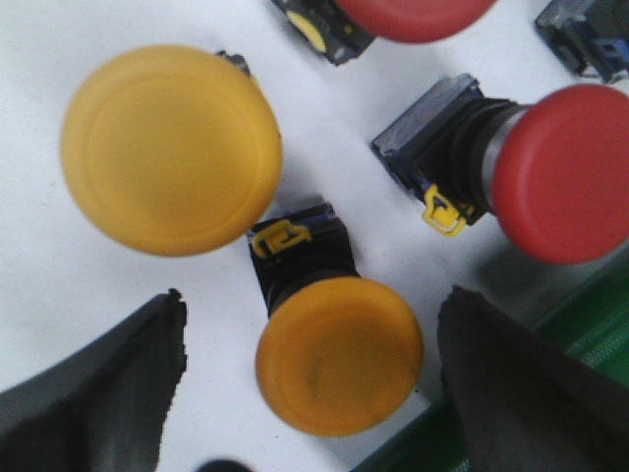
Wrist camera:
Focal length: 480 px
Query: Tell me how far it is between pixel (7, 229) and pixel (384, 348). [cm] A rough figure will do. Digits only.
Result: 13
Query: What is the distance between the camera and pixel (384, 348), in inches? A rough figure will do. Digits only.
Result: 4
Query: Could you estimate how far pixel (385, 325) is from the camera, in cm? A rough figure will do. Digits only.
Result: 11
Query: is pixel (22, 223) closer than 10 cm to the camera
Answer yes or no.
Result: no
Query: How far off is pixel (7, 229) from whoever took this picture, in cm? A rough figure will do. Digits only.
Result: 15
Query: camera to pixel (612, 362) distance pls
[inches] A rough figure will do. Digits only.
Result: 5
